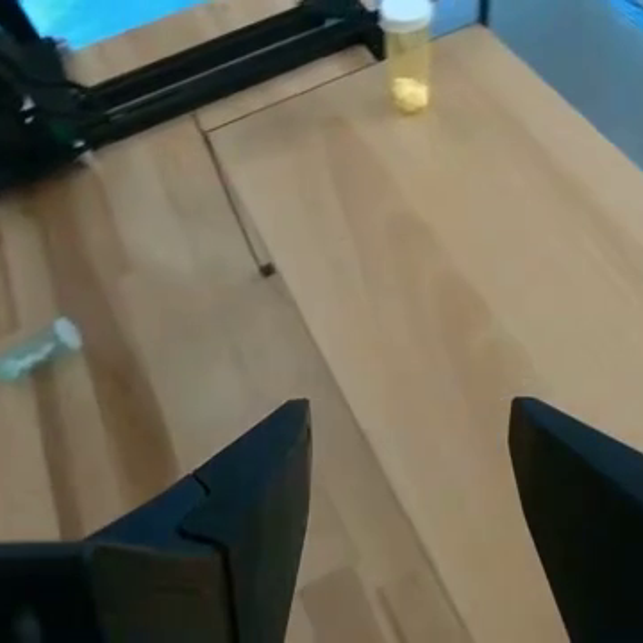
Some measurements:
### Robot, is the yellow bottle seen at (x=408, y=56) under 590 mm from your finger tips?
a. No
b. Yes
b

